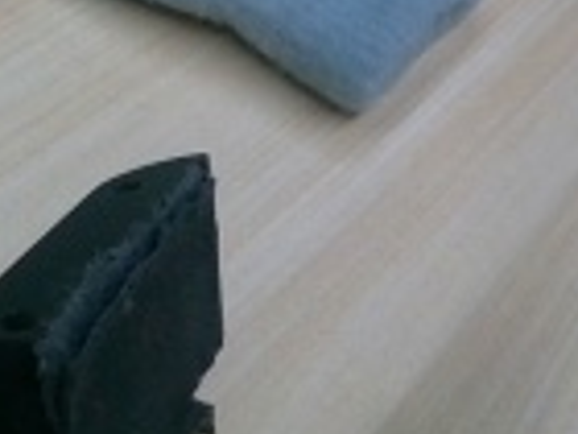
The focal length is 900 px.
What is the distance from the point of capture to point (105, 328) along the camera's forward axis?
7.5 centimetres

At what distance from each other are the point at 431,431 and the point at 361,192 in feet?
0.17

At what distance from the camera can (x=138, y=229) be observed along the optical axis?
8.4cm

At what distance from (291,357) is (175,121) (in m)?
0.06

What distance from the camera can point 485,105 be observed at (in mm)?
202

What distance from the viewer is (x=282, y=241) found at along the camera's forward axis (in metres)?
0.18

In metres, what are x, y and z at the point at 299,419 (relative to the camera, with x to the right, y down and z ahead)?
(0.002, 0.034, 0.157)

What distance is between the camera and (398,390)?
0.530ft

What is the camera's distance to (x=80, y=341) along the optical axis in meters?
0.07

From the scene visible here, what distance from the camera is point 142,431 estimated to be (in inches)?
3.32

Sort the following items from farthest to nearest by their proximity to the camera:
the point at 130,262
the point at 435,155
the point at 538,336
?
the point at 435,155
the point at 538,336
the point at 130,262

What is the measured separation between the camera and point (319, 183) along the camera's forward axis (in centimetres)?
18.4

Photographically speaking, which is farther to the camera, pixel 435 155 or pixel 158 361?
pixel 435 155

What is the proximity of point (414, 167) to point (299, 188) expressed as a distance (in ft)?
0.08

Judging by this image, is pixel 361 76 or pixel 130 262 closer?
pixel 130 262

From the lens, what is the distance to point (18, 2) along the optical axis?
0.20 meters

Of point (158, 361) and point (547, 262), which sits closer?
point (158, 361)

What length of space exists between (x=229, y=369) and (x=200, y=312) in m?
0.07

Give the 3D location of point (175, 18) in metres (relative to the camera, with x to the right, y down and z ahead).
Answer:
(-0.024, -0.044, 0.203)

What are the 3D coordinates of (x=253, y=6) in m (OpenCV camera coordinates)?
(-0.007, -0.043, 0.187)

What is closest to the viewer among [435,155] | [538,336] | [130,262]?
[130,262]

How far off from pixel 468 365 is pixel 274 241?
4.3 centimetres

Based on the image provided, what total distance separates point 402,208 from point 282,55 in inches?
1.58
